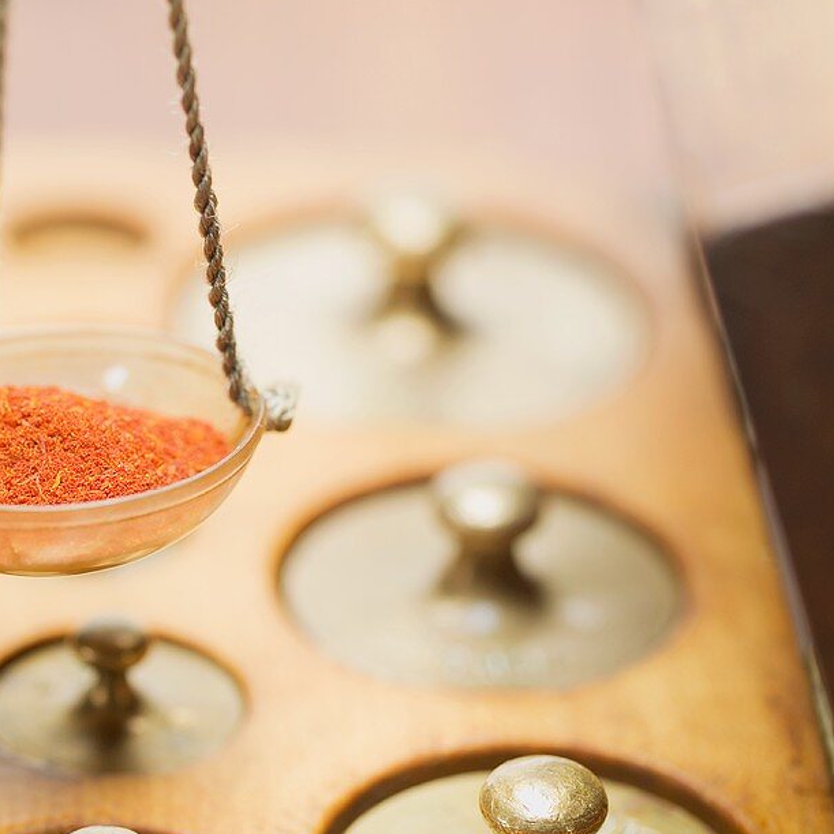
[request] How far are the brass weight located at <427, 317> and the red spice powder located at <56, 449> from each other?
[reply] 129 mm
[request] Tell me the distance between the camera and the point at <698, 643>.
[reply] 319 mm
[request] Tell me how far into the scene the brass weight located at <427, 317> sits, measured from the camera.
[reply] 386 mm
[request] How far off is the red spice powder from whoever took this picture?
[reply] 265 mm
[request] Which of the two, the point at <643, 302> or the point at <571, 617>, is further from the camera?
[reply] the point at <643, 302>
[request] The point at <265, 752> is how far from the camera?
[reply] 300 mm
